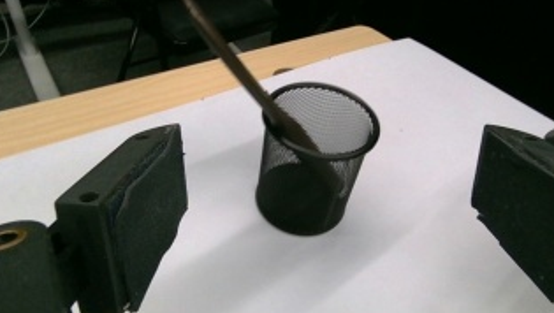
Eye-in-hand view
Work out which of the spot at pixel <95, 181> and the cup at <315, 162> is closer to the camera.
spot at pixel <95, 181>

